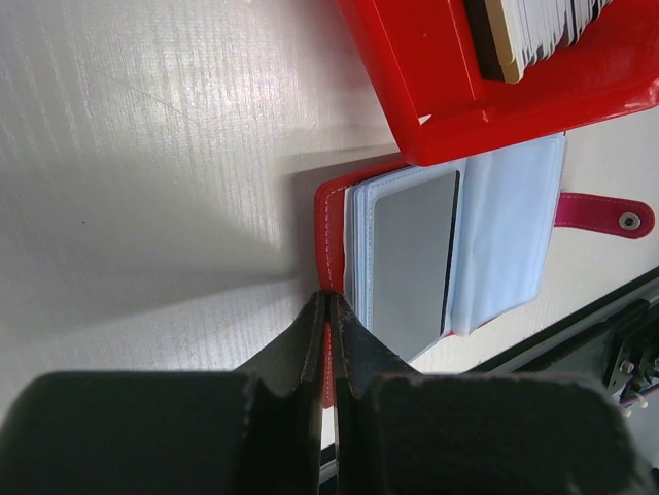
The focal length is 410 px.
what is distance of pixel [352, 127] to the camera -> Roughly 14.5 centimeters.
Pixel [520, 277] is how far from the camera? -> It's 20.0 centimeters away.
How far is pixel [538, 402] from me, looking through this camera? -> Pixel [538, 402] sits about 2.9 centimeters away.
